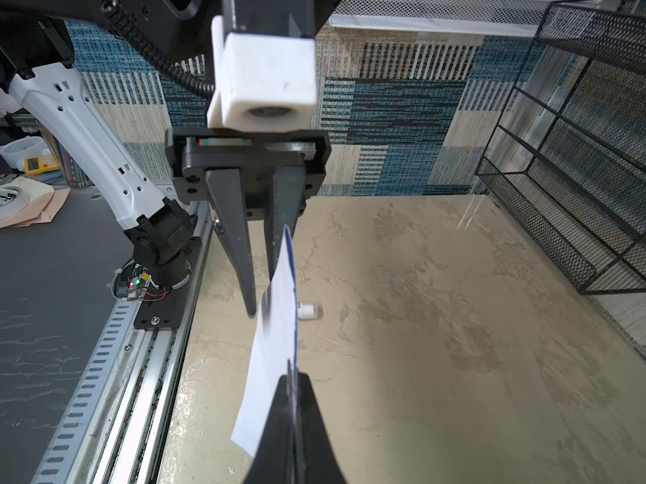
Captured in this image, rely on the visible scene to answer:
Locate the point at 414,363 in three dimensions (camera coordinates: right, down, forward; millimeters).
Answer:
(134, 172, 431)

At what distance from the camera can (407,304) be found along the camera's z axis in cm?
50.4

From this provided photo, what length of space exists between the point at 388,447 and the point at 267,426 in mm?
355

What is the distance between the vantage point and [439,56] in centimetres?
60.5

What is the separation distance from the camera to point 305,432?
6.8cm

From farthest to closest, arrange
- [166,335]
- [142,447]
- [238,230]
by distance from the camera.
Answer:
[166,335], [142,447], [238,230]

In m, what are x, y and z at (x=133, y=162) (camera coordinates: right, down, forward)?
(-0.268, -0.105, 0.357)

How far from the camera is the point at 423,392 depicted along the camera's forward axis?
1.323 ft

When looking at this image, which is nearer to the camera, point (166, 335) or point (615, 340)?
point (166, 335)

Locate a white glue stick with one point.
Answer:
[306,311]

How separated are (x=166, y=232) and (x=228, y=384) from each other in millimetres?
228

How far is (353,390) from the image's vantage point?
0.392 meters

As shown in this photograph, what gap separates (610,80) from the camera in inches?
21.49

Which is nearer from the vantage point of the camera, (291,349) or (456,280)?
(291,349)

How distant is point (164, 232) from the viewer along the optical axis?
389mm

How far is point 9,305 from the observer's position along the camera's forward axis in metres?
0.402

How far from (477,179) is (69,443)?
0.992 m

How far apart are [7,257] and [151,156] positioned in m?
0.342
